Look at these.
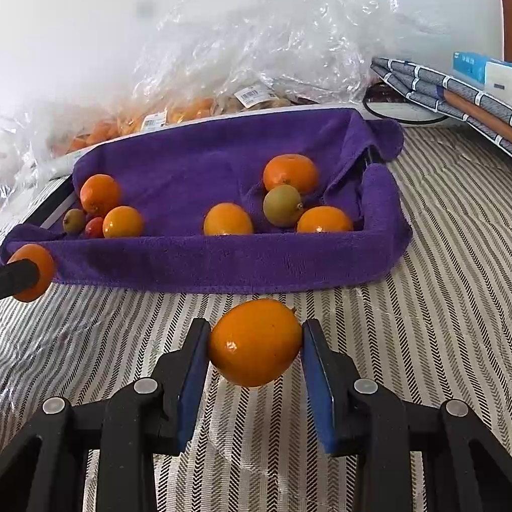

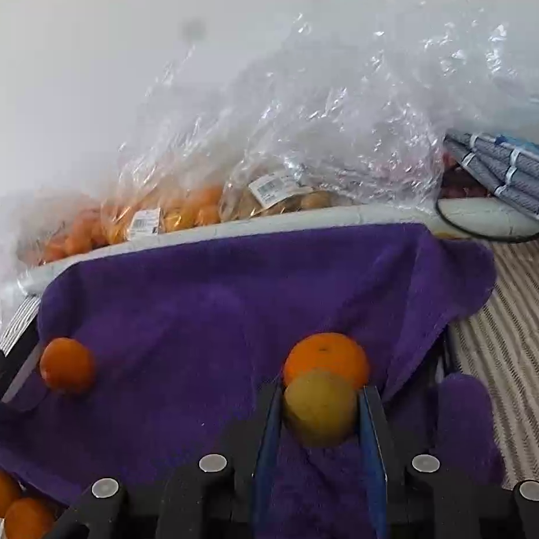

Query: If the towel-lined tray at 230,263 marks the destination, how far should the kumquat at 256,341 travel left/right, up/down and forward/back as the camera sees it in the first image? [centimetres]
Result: left: 1.4, up: 2.4, forward: 6.8
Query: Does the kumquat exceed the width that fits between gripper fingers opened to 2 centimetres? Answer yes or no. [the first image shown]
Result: Yes
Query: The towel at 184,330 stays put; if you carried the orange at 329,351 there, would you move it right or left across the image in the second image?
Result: left
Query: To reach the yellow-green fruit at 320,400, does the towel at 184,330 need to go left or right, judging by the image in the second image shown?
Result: right
